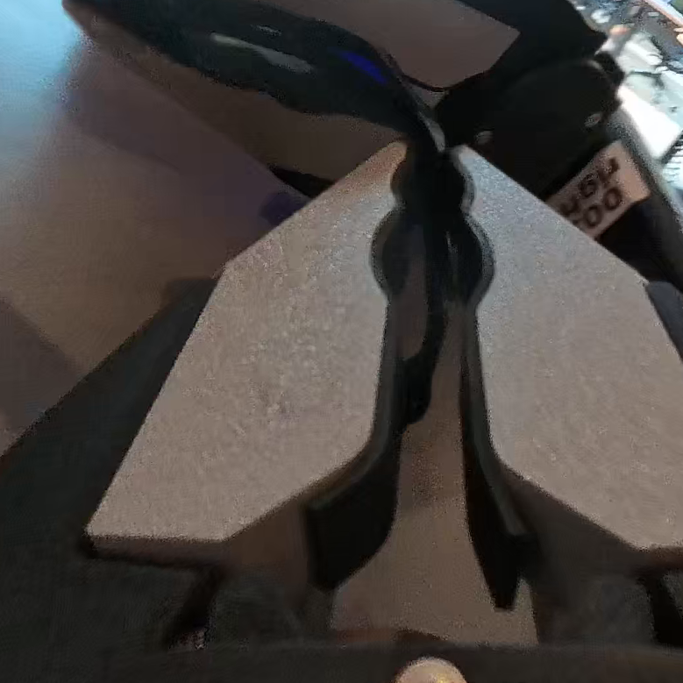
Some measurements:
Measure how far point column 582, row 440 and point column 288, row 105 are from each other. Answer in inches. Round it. 5 in
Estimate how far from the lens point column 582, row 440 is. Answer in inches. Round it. 3 in
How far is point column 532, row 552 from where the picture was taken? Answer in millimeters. 74 mm
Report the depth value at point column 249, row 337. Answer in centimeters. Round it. 9 cm
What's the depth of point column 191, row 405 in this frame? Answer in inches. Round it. 3 in
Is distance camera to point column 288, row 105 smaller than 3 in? nope
